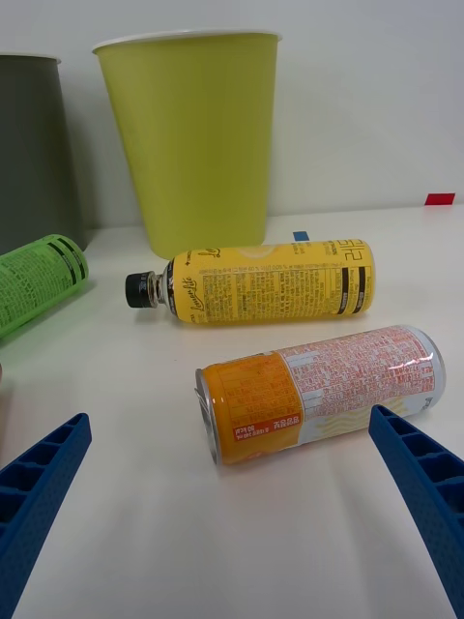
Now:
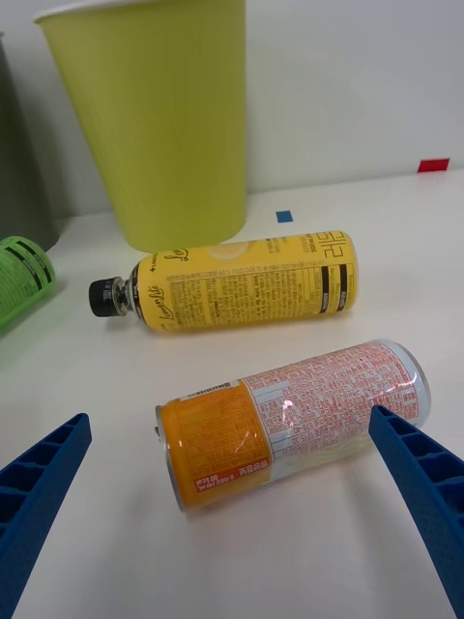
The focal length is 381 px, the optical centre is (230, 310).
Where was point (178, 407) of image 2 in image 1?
[219, 368]
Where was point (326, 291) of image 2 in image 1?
[345, 291]
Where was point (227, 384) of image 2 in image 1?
[261, 354]
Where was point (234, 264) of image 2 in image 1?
[262, 262]
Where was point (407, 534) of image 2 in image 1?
hidden
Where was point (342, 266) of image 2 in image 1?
[361, 268]
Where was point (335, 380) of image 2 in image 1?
[360, 352]
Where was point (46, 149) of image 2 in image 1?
[83, 165]
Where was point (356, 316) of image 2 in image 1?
[371, 319]
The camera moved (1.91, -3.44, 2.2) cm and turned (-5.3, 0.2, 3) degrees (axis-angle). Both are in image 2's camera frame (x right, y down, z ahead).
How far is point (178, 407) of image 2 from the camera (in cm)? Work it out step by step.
In image 1: (219, 368)
Lens distortion: small
Corrected for the turn = (219, 368) rotated by (5.3, -0.2, -3) degrees = (220, 333)
Disparity in y = 333 − 407 = -74 px
Pixels from centre = 333 − 310 = 23 px
Depth = (focal length × move down − pixels from centre × move ahead) ÷ disparity = (381 × (-3.44) − 23 × 2.2) ÷ (-74) = (-1310.64 − 50.6) ÷ (-74) = -1361.24 ÷ (-74) = 18.4 cm
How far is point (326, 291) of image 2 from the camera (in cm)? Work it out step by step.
In image 1: (345, 291)
Lens distortion: small
Corrected for the turn = (345, 291) rotated by (5.3, -0.2, -3) degrees = (343, 249)
Disparity in y = 249 − 291 = -42 px
Pixels from centre = 249 − 310 = -61 px
Depth = (focal length × move down − pixels from centre × move ahead) ÷ disparity = (381 × (-3.44) − (-61) × 2.2) ÷ (-42) = (-1310.64 − (-134.2)) ÷ (-42) = -1176.44 ÷ (-42) = 28.0 cm
